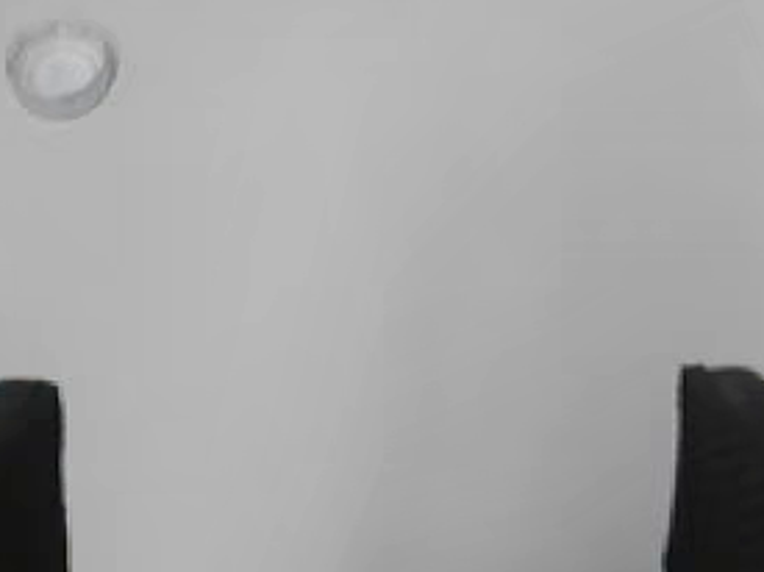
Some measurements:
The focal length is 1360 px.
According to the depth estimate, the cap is 40 cm from the camera.
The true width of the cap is 3 cm.
